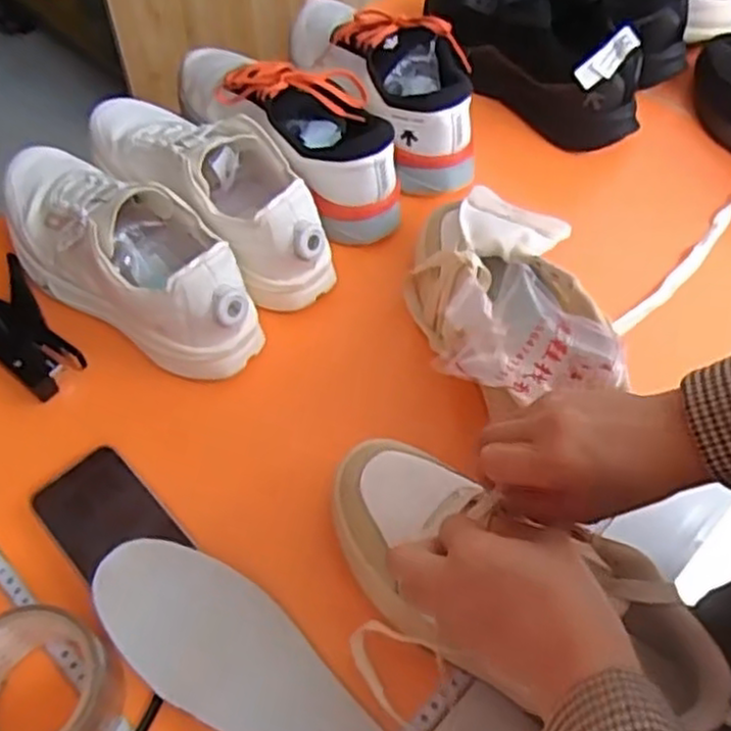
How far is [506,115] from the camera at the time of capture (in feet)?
2.61

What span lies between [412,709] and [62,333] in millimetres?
402

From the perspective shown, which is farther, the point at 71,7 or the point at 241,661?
the point at 71,7

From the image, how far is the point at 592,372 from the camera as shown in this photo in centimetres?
48.7

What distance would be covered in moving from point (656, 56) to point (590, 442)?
0.56 m

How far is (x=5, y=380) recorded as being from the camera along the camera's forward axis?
0.60m

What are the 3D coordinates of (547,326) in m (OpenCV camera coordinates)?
(0.114, -0.025, 0.471)

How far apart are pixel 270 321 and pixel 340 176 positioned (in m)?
0.14

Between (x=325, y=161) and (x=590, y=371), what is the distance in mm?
295

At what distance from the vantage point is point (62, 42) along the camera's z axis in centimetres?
203.9

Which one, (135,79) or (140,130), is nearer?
(140,130)

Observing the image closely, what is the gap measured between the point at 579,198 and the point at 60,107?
153.4cm

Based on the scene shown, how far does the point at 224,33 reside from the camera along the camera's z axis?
182.5 centimetres

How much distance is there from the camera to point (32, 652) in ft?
1.64

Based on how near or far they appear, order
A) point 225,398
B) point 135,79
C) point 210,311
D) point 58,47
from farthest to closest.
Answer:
1. point 58,47
2. point 135,79
3. point 225,398
4. point 210,311

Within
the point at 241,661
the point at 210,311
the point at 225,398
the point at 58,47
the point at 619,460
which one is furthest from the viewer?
the point at 58,47

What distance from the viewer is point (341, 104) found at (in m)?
0.67

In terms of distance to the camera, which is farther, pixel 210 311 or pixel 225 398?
pixel 225 398

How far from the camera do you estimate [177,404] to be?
600 millimetres

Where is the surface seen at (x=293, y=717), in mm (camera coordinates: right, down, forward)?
(-45, 220, 471)

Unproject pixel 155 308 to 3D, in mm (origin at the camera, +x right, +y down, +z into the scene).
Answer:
(-159, -43, 566)

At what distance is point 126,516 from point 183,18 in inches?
58.94

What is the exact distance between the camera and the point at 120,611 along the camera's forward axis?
0.48 metres
